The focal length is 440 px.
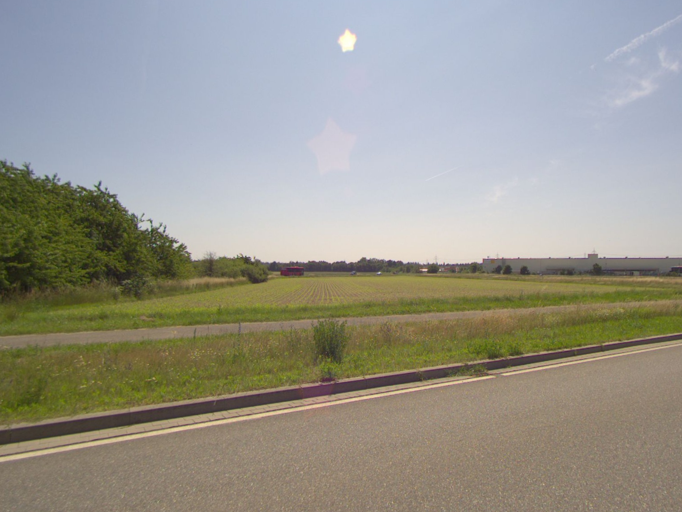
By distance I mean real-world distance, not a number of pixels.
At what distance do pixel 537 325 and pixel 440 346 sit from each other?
422 cm

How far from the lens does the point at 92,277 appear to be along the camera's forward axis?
86.6 ft

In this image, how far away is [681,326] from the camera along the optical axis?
38.4 ft

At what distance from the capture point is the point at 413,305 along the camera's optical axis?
17946 mm

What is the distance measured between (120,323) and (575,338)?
11.9 meters

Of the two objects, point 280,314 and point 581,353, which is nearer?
point 581,353

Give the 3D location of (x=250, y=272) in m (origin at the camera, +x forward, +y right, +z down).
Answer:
(73.41, -15.00, 2.71)

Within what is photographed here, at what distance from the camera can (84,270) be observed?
24.5 metres

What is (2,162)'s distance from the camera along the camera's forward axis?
27784 millimetres

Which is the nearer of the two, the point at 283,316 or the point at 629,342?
the point at 629,342

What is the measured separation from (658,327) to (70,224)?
31.9 metres

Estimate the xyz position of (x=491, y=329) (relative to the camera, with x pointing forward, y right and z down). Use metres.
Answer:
(10.69, 3.64, 1.71)

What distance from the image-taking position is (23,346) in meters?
8.93

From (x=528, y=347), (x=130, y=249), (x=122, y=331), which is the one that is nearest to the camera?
(x=528, y=347)

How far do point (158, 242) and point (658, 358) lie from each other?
39.1m

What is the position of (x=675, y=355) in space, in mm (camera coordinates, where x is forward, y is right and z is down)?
(8353, 6362, 1822)

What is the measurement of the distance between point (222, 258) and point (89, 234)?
47.0 m

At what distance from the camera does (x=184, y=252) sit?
1617 inches

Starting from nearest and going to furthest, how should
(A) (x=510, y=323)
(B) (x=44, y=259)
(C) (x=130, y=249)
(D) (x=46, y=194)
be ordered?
(A) (x=510, y=323), (B) (x=44, y=259), (D) (x=46, y=194), (C) (x=130, y=249)

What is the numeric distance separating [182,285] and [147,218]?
703 centimetres

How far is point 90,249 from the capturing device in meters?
27.3

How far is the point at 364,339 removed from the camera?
9.32 meters

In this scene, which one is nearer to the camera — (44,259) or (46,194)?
(44,259)
